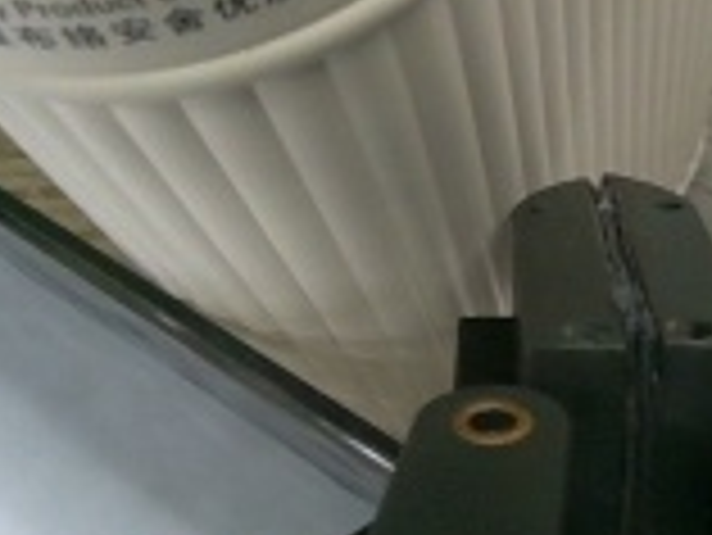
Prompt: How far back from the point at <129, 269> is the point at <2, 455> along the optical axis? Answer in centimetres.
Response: 7.9

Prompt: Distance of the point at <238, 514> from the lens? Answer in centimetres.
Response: 17.3

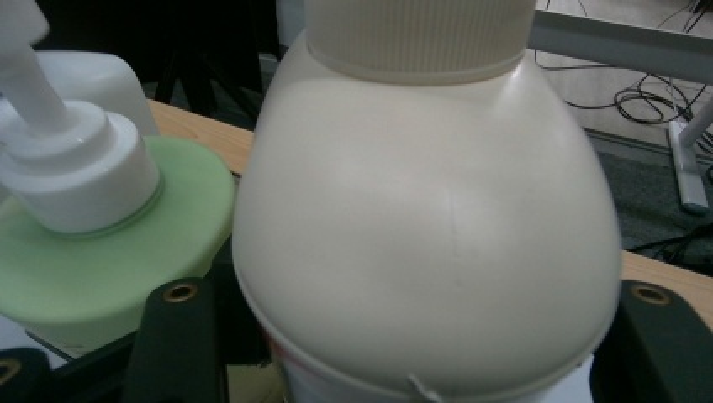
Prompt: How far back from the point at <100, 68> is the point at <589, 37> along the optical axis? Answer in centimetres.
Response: 112.4

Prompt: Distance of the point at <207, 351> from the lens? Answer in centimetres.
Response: 6.3

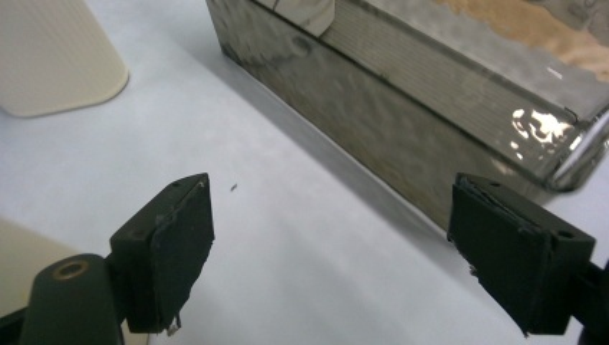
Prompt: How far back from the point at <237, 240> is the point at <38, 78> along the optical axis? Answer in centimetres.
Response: 3.0

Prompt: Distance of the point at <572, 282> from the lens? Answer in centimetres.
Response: 6.4

